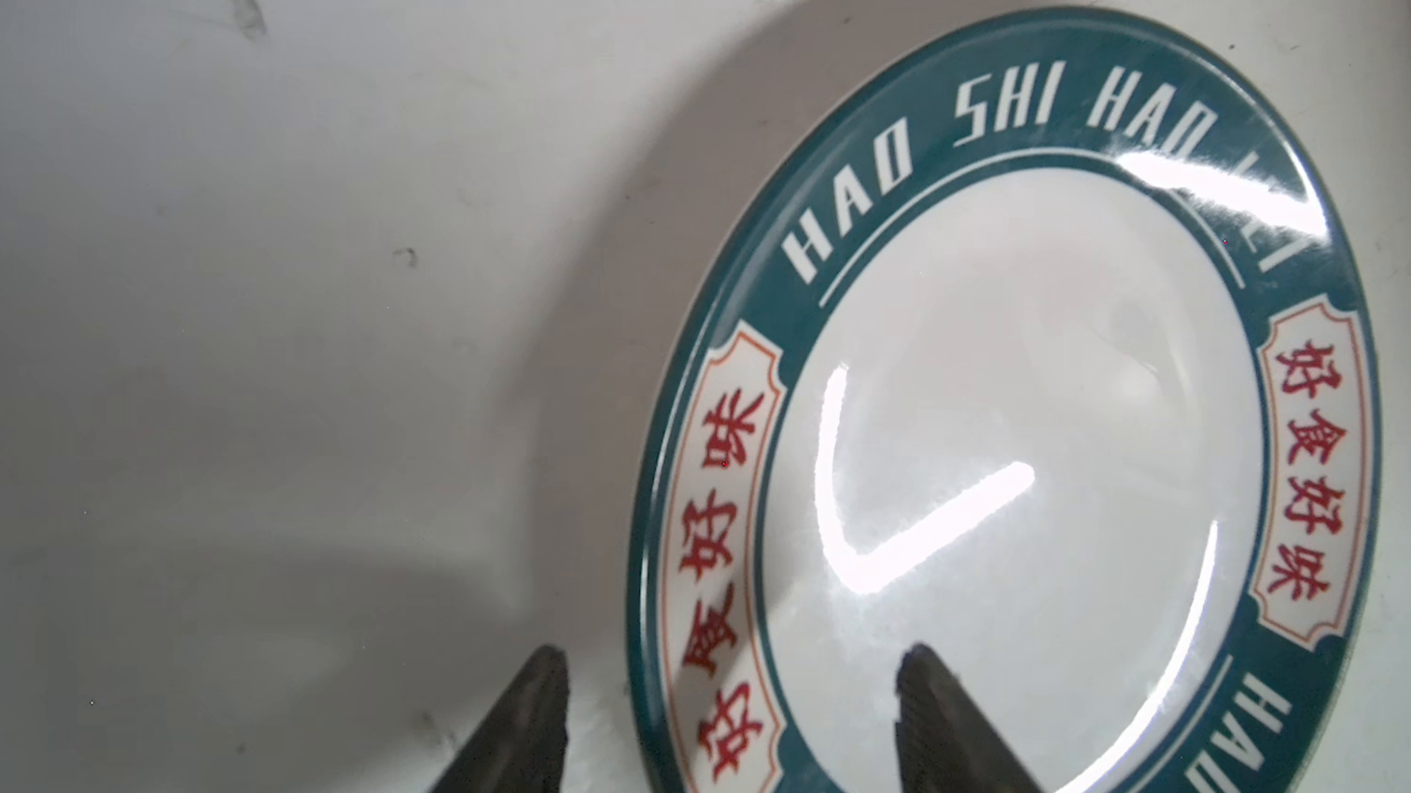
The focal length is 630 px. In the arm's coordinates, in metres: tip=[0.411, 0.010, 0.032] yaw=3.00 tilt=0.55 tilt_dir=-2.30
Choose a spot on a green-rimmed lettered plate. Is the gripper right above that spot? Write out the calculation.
Green-rimmed lettered plate: pixel (1002, 448)
Where the gripper would land: (706, 650)
Offset right in the image ≈ 0.068 m
Offset up in the image ≈ 0.024 m
Image right, in the arm's axes = (cos(yaw), sin(yaw)) = (cos(3.00), sin(3.00)) = (-0.990, 0.141)
Image up, in the arm's axes = (-sin(yaw), cos(yaw)) = (-0.141, -0.990)
Move = offset right × image right + offset up × image up = 0.068 × (-0.990, 0.141) + 0.024 × (-0.141, -0.990) = (-0.071, -0.014) m
Target = tip + move = (0.411, 0.010) + (-0.071, -0.014) = (0.340, -0.004) m
Distance to move = √((-0.071)² + (-0.014)²) = 0.072 m
Lined up (within 0.02 m)? 0.072 ≥ 0.02, so no
